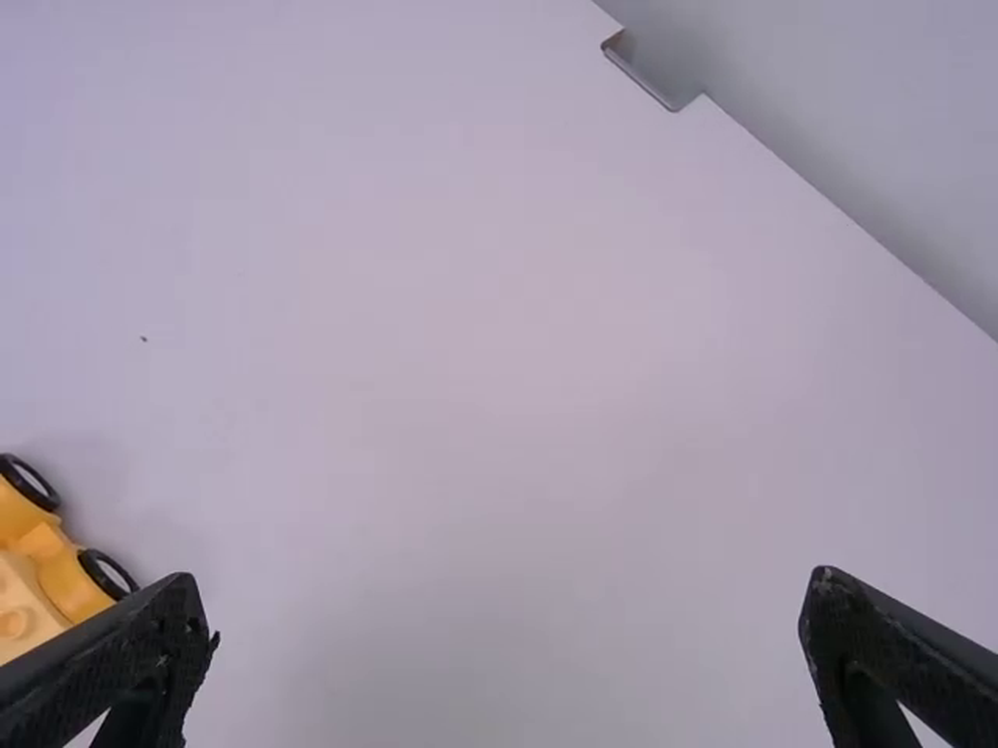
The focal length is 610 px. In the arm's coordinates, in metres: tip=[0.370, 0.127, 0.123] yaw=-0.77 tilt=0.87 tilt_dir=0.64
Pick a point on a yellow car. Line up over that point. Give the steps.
Yellow car: pixel (56, 583)
Going straight down, the gripper lands at: (428, 626)
Gap right in the image ≈ -0.125 m
Gap up in the image ≈ 0.011 m
Image right, in the arm's axes = (cos(yaw), sin(yaw)) = (cos(-0.77), sin(-0.77)) = (0.718, -0.696)
Image up, in the arm's axes = (-sin(yaw), cos(yaw)) = (0.696, 0.718)
Move = gap right * image right + gap up * image up = -0.125 * (0.718, -0.696) + 0.011 * (0.696, 0.718) = (-0.082, 0.095) m
Target = tip + move = (0.370, 0.127) + (-0.082, 0.095) = (0.288, 0.222) m
Length of the move = sqrt((-0.082)^2 + 0.095^2) = 0.125 m
Lined up before the move (within 0.02 m)? 0.125 >= 0.02, so no
